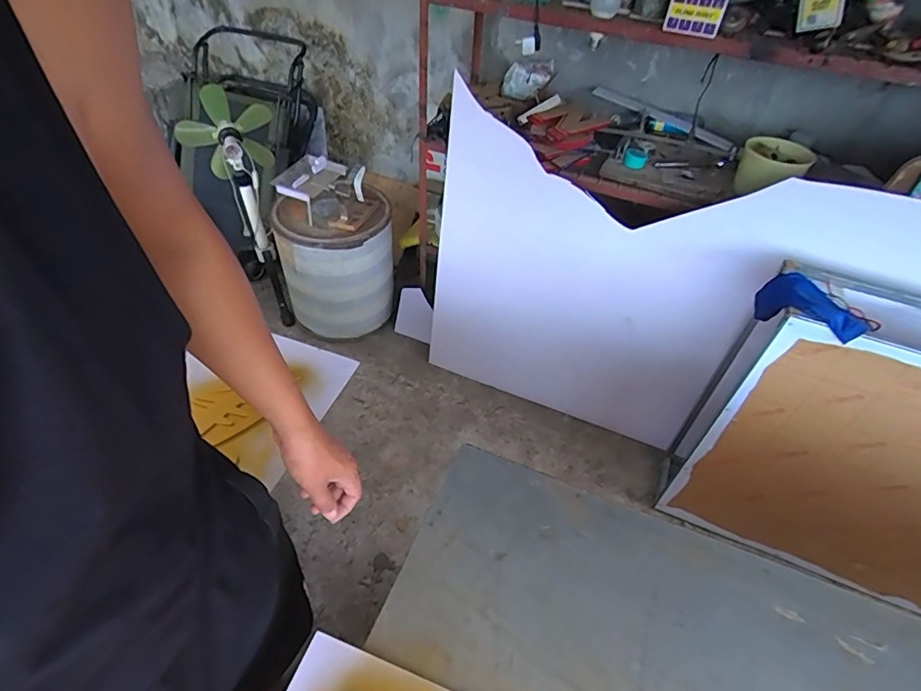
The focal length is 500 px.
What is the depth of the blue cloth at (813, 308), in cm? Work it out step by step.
Endpoints: (754, 295), (872, 328)
True size: about 24.8 cm
Apparent size = sqrt((872 - 754)^2 + (328 - 295)^2) = 123 px
Depth = focal length * true size / apparent size = 500 * 24.8 / 123 = 100.8 cm
